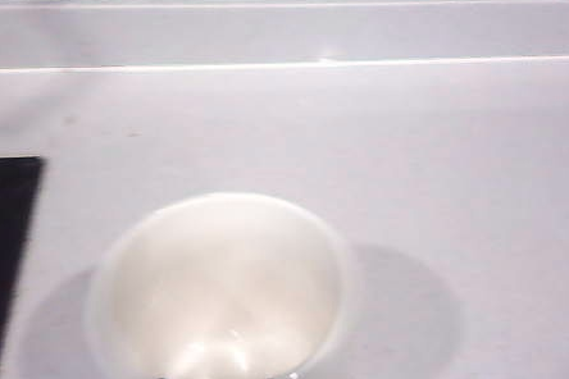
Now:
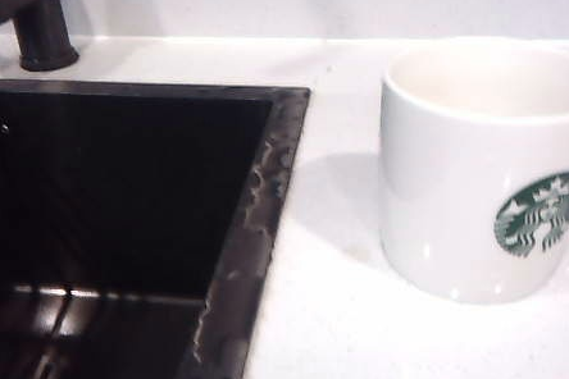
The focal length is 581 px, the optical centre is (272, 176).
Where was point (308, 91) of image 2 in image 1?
[38, 163]
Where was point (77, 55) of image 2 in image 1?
out of view
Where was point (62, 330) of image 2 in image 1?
out of view
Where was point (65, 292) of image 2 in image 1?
out of view
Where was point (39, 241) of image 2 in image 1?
out of view
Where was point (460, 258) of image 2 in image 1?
out of view
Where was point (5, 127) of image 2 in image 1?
out of view
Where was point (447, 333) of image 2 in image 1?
out of view
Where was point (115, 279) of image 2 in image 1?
out of view
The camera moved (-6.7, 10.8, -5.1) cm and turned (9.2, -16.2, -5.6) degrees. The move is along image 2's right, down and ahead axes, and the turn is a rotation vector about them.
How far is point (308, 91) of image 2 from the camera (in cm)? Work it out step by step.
Same point in image 1: (38, 163)
Lens distortion: small
Without the rotation = (38, 163) rotated by (-9.2, 16.2, 5.6) degrees = (211, 241)
Shift in y = 241 - 91 = 150 px
Pixels from centre = 241 - 176 = 65 px
Depth = (focal length · move down - pixels from centre · move ahead) / shift = (581 · 10.8 - 65 · (-5.1)) / 150 = (6274.8 - (-331.5)) / 150 = 6606.3 / 150 = 44.0 cm
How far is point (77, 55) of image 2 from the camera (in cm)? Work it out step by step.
Same point in image 1: out of view, so can't triangulate
Estimated depth ≈ 52.3 cm
